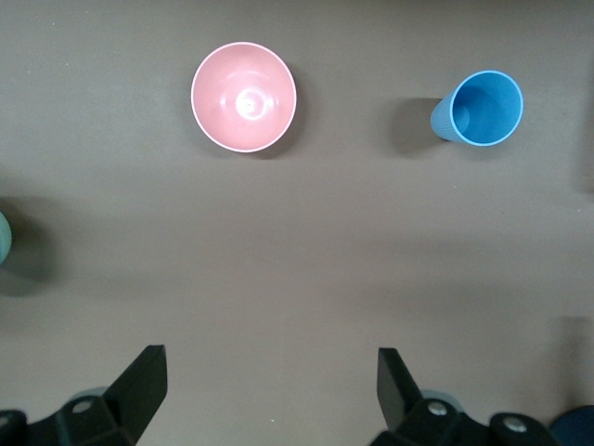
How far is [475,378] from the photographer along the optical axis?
57.4cm

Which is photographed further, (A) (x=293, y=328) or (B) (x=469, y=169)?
(A) (x=293, y=328)

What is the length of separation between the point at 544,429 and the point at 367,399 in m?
0.54

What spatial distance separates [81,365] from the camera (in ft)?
1.92

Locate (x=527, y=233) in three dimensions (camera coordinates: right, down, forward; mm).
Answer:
(342, 14, 533)

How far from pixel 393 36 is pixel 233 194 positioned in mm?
314

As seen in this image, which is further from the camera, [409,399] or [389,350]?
[389,350]

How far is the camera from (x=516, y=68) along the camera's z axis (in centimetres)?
49.5

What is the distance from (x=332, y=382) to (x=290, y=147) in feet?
1.24

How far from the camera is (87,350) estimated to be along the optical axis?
0.58 metres

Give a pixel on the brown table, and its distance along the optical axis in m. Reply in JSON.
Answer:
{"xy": [306, 261], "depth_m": 0.547}

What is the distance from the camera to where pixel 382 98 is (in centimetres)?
50.5

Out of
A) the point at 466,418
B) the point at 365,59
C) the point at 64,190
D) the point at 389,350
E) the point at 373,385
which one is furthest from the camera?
the point at 373,385

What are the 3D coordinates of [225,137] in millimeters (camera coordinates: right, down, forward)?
(-100, -118, 485)

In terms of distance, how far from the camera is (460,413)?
4.07 inches

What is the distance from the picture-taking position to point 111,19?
1.622ft

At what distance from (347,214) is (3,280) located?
551 millimetres

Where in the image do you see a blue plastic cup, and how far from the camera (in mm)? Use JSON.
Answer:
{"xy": [483, 108], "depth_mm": 468}

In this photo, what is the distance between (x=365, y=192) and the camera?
528mm

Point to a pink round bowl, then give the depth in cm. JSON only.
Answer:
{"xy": [243, 94], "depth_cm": 49.4}
